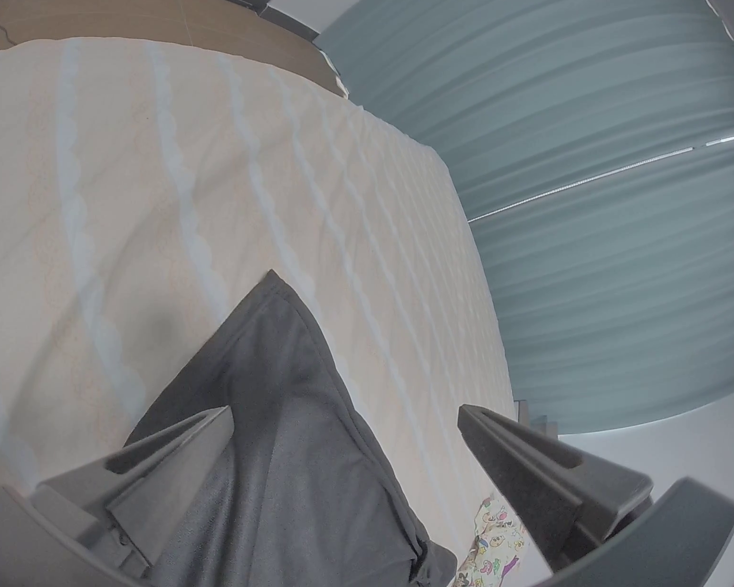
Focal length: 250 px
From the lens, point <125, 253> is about ten centimetres away.
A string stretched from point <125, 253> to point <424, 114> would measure one hundred fifty-eight centimetres.
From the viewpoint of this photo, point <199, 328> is thirteen centimetres away.
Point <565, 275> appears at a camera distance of one hundred sixteen centimetres.
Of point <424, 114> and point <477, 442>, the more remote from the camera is point <424, 114>.
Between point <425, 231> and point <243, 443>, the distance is fifty centimetres.
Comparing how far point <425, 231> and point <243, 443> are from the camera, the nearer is point <243, 443>.
